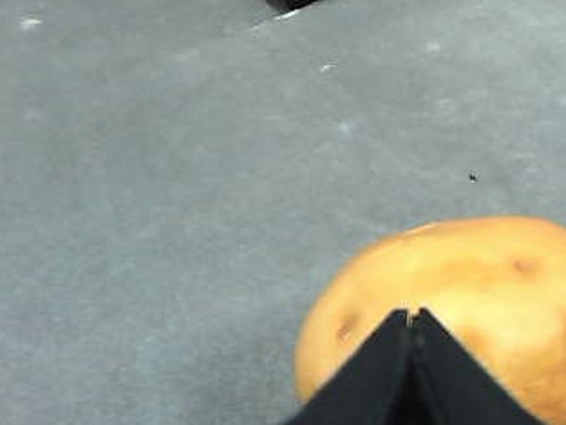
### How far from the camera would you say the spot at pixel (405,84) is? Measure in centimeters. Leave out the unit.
37.8

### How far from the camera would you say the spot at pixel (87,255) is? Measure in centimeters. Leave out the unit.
32.7

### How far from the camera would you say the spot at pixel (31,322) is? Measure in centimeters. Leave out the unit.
30.6

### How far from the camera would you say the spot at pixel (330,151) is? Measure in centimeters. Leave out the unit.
34.9

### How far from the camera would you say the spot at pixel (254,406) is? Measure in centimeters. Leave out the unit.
25.8

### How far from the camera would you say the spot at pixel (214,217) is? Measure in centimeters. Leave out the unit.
33.0

